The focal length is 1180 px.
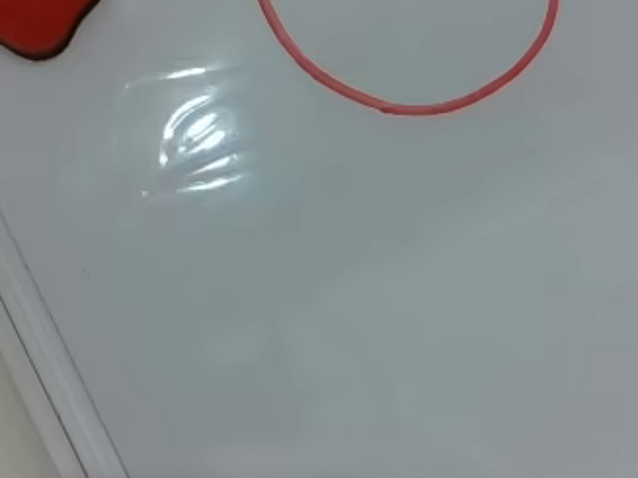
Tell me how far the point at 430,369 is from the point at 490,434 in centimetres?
2.7

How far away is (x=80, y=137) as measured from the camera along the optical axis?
348 millimetres

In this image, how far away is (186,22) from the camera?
0.354 meters

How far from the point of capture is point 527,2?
36.9 centimetres

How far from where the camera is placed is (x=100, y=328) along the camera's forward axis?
0.346 metres

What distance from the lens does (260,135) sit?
355 millimetres

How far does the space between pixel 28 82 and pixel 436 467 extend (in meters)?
0.167

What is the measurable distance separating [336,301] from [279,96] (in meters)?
0.064

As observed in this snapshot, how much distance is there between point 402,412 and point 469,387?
0.022 meters

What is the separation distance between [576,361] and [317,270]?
85 mm

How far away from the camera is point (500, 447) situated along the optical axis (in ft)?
1.187

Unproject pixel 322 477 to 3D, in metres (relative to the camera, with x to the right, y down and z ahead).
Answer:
(0.001, 0.071, 0.353)

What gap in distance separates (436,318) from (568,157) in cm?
6.6

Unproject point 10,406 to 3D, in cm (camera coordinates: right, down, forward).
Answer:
(-8.9, 4.8, 34.3)

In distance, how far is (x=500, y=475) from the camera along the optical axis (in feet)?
1.186

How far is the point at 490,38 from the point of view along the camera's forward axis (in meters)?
0.367

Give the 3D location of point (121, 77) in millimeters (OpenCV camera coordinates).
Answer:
(-59, -48, 350)

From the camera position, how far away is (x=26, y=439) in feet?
1.125
